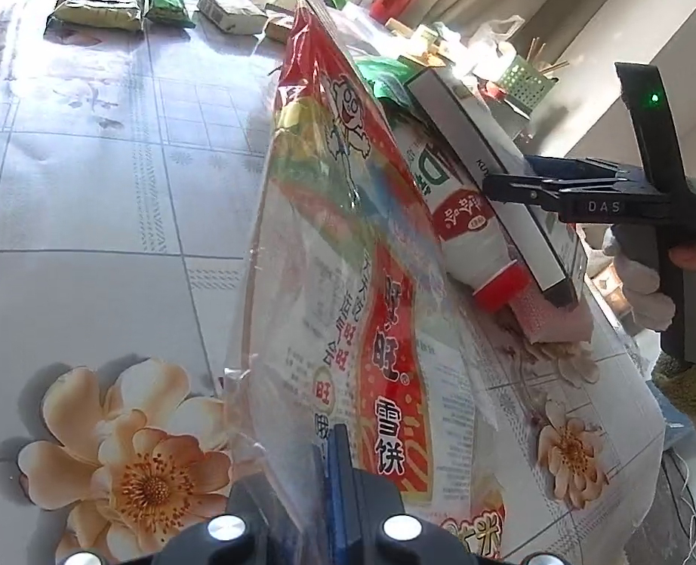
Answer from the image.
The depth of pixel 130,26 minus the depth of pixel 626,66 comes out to 12 centimeters.
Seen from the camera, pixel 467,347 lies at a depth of 30 centimeters.
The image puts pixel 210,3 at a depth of 45 centimeters.
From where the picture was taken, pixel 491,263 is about 31 centimeters away.
